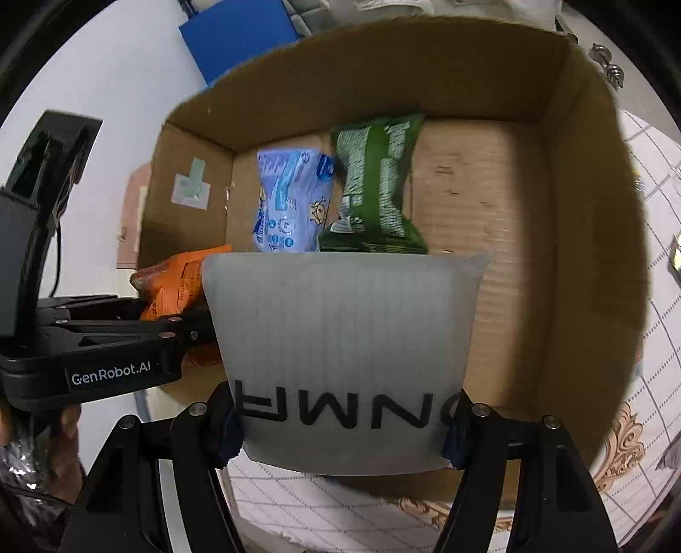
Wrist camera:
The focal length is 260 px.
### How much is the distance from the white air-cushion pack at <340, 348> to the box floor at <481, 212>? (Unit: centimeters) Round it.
16 centimetres

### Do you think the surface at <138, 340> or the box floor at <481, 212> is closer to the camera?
the surface at <138, 340>

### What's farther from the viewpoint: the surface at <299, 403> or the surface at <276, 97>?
the surface at <276, 97>

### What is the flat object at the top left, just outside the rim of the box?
It is a flat, plain blue object with straight edges.

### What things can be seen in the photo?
A cardboard box, a white pouch, blue, green and orange packets, black grippers, a patterned cloth.

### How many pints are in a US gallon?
There are eight pints in a US gallon.

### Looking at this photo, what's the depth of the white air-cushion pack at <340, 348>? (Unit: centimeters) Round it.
7 centimetres

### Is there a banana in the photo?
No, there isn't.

